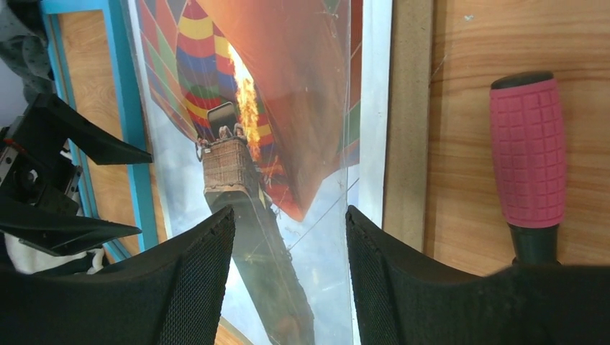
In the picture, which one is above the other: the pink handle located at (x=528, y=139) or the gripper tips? the pink handle located at (x=528, y=139)
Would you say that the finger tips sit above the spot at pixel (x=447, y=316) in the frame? yes
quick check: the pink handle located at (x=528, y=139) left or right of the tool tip right
